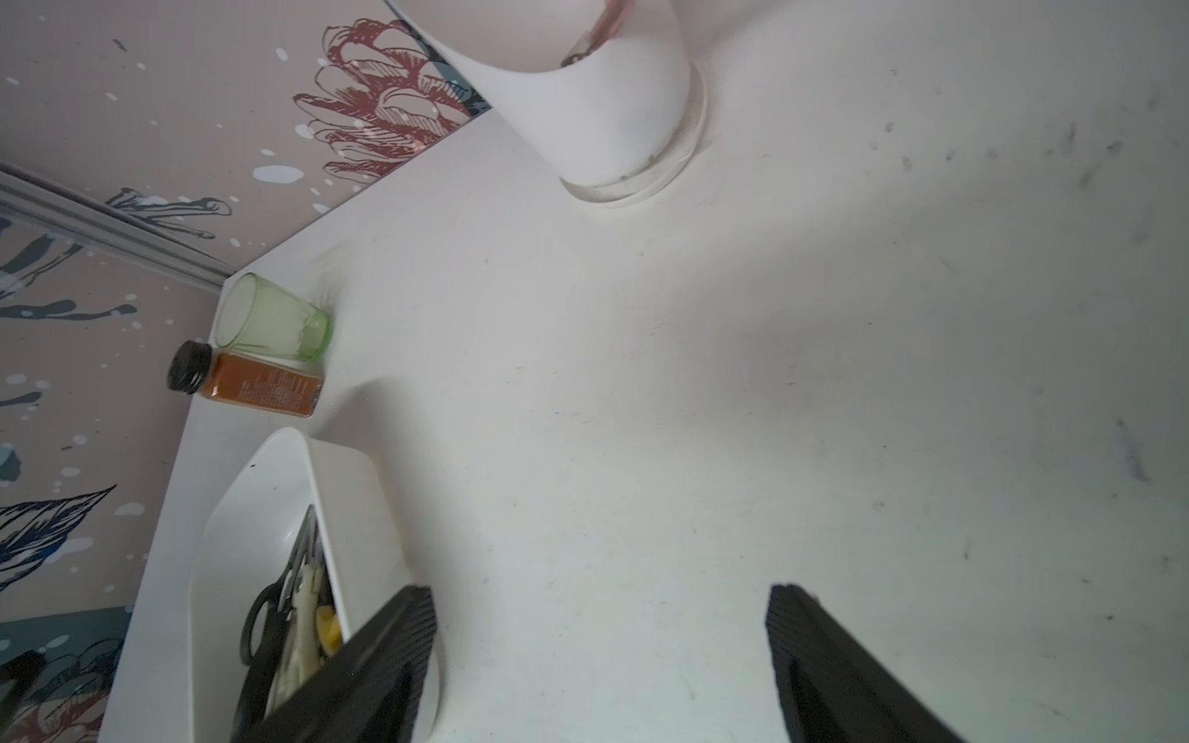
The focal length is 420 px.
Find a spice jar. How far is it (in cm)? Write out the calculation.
Pixel: (229, 378)
Endpoints: (238, 403), (251, 358)
Apparent size = sqrt((251 - 238)**2 + (403 - 358)**2) = 47 px
Real size ~ 4.0 cm
Depth = focal length * real size / apparent size = 420 * 4.0 / 47 = 35.7 cm
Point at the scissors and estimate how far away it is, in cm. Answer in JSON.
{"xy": [274, 599], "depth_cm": 32.7}
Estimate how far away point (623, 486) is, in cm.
23.9
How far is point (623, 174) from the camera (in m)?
0.279
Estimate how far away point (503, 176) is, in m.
0.374
